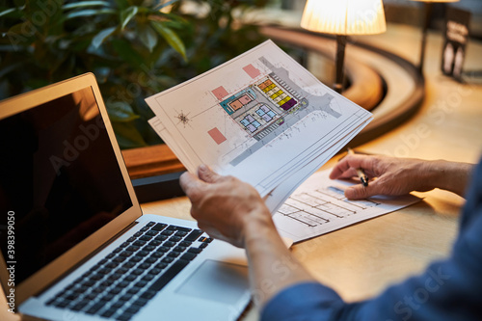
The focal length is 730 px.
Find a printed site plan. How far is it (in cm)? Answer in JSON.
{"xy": [256, 121], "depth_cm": 105.6}
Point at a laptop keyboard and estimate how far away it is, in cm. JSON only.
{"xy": [133, 272], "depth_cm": 92.5}
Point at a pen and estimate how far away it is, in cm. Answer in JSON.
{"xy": [360, 171], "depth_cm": 120.8}
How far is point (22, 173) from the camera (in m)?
0.90
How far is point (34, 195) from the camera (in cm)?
91.2
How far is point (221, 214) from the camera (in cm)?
92.0
